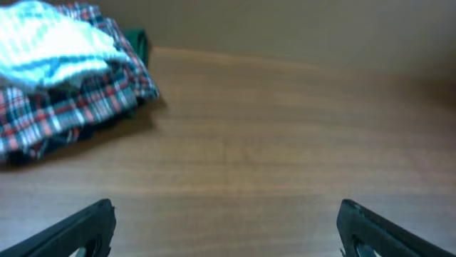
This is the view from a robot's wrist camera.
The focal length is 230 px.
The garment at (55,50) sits 12 inches from the gripper's fingertips.
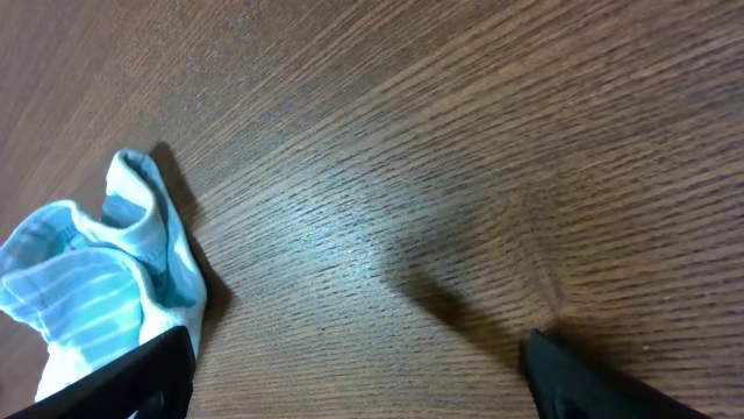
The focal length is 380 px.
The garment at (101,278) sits 6 inches from the gripper's fingertips.
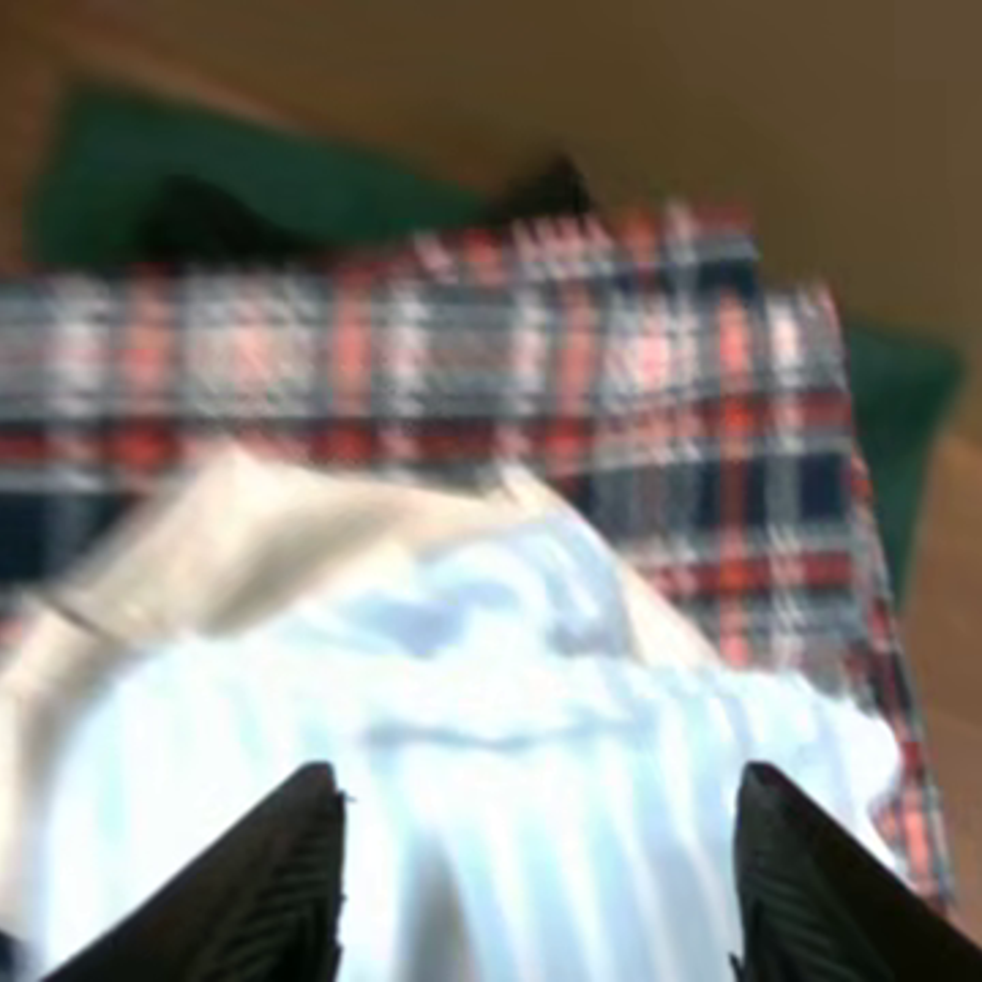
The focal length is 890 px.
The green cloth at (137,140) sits 10 inches from the gripper's fingertips.
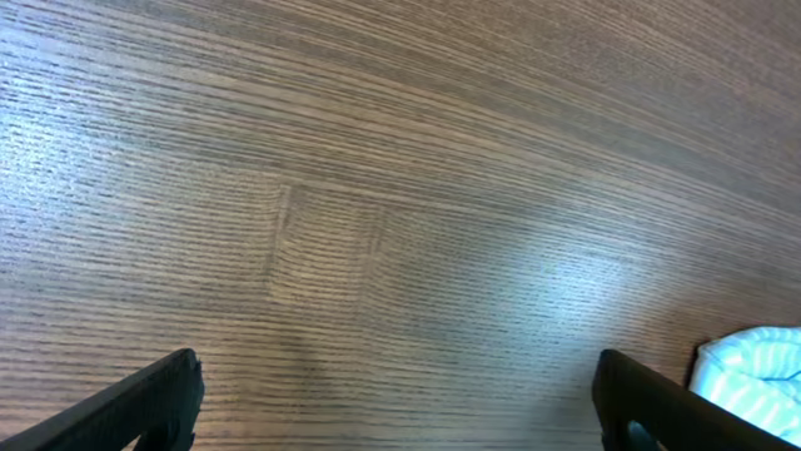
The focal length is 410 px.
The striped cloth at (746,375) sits 9 inches from the gripper's fingertips.
